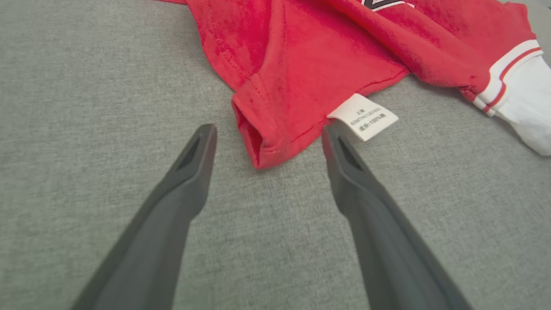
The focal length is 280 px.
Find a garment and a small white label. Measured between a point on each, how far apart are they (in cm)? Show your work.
Garment: at (329, 14), depth ~ 23.5 cm
Small white label: at (364, 115), depth ~ 15.2 cm
Difference in the image plane ~ 8.6 cm
Depth difference = 23.5 - 15.2 = 8.3 cm
Distance = sqrt(difference in the image plane**2 + depth difference**2) = sqrt(8.6**2 + 8.3**2) = 12.0 cm
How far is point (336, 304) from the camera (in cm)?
12.0
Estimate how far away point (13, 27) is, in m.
0.175
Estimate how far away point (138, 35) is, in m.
0.187
